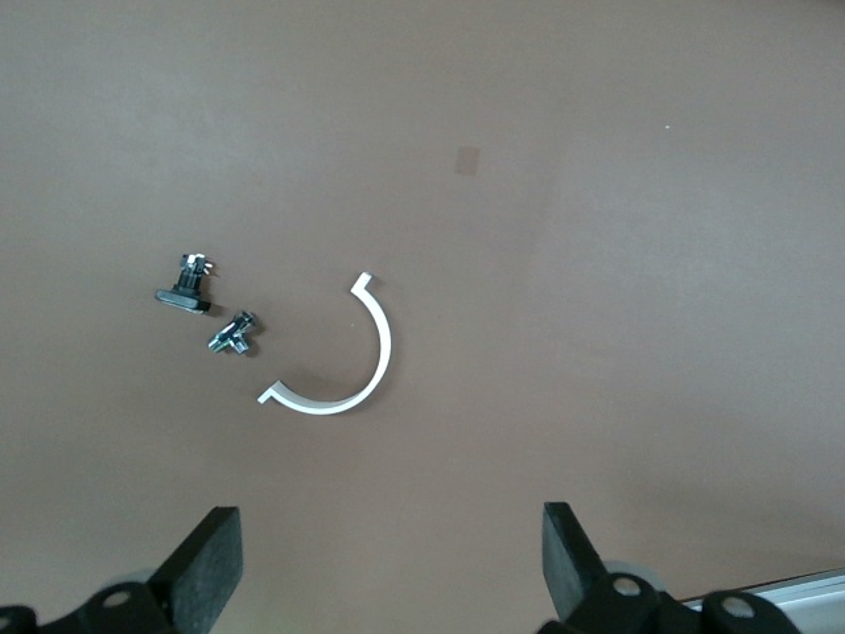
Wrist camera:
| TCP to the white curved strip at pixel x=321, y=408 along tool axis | 16.5 inches |
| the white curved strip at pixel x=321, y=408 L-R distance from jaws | 4.4 inches left |
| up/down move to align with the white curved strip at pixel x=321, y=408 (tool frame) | 2.9 inches down |
